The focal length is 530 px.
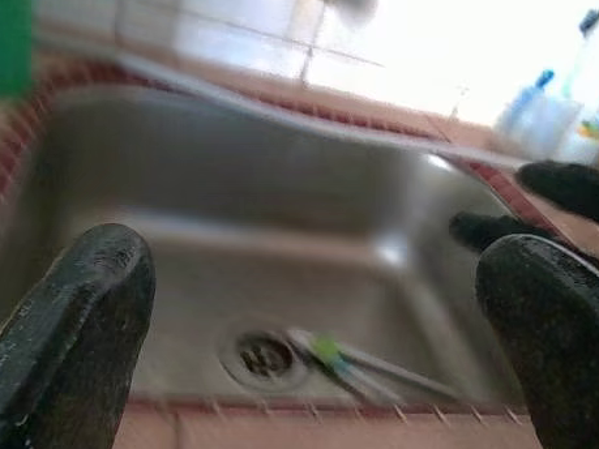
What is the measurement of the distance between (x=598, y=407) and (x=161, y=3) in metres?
0.500

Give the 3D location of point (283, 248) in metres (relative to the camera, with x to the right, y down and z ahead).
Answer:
(-0.017, 0.026, 0.550)

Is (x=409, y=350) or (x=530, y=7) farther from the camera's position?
(x=530, y=7)

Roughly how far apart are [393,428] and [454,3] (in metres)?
0.480

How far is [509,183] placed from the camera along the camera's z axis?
0.508m

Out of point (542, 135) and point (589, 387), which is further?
point (542, 135)

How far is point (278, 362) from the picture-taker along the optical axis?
1.472 ft

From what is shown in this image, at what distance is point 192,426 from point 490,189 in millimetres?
405

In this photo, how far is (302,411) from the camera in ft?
0.659

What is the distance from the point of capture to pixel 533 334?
0.085 meters

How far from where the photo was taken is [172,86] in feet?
1.464

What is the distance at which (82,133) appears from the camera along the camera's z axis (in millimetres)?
404

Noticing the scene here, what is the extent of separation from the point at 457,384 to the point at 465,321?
0.062 metres

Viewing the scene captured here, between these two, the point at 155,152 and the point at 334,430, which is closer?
the point at 334,430

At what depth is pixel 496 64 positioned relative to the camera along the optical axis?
0.602 metres

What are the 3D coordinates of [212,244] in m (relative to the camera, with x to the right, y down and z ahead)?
(-0.088, 0.020, 0.521)

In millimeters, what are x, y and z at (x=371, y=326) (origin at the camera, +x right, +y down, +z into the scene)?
(70, 101, 517)

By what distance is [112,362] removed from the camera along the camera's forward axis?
0.077 m

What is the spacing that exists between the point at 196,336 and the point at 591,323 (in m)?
0.396

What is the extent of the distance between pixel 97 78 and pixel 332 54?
0.810ft

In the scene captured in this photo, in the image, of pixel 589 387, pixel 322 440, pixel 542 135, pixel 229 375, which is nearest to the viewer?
pixel 589 387

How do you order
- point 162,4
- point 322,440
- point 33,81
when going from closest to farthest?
1. point 322,440
2. point 33,81
3. point 162,4

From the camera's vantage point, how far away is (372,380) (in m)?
0.464
